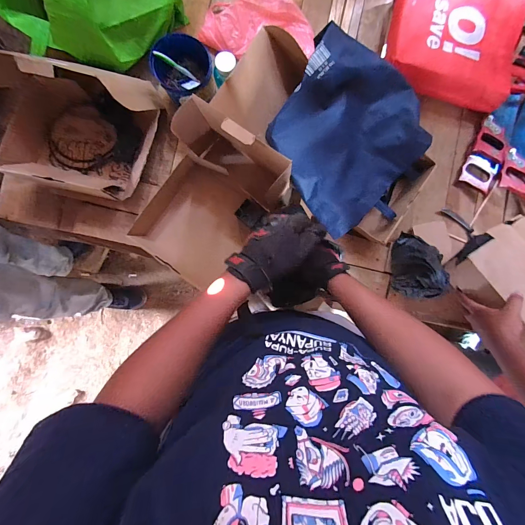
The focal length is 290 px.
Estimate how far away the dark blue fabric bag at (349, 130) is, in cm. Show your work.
Edge pixels: (399, 72), (303, 202)
Real size ≈ 39.1 cm
Apparent size = √((399 - 303)² + (202 - 72)²) = 162 px
Distance = focal length × real size / apparent size = 290 × 39.1 / 162 = 70.0 cm
